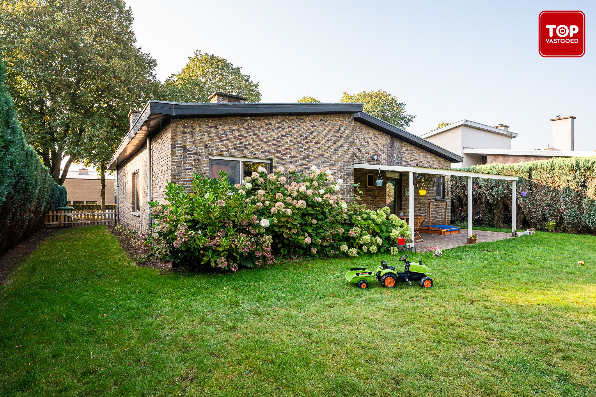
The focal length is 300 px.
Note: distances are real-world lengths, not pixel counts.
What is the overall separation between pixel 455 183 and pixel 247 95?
22375mm

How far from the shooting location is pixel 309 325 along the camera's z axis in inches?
135

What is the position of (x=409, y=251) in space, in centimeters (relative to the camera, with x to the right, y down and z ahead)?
(279, 134, 753)

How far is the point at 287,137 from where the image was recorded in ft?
25.9

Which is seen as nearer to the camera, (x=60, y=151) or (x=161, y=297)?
(x=161, y=297)

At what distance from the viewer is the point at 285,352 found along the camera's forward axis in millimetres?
2820

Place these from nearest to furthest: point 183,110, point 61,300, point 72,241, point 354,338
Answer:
1. point 354,338
2. point 61,300
3. point 183,110
4. point 72,241

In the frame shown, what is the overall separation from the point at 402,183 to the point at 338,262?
6.98 m

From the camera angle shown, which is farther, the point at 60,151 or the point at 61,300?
the point at 60,151

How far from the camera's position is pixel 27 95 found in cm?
1752

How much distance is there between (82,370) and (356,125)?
30.6 ft

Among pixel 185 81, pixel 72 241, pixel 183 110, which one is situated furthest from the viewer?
pixel 185 81

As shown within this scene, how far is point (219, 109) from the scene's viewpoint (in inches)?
262

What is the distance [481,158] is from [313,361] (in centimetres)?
1978

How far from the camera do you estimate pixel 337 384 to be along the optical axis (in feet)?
7.63

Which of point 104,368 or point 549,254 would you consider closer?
point 104,368

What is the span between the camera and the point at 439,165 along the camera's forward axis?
12.9 m

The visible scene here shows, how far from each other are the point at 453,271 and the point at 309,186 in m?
3.52

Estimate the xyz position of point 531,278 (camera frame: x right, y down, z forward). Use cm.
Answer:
(419, 144, 538)

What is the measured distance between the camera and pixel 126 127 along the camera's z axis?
20297 millimetres

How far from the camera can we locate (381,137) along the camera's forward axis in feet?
35.8

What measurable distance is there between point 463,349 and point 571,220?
12.2 meters

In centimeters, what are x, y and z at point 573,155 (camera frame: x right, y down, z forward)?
(1288, -203, 1403)
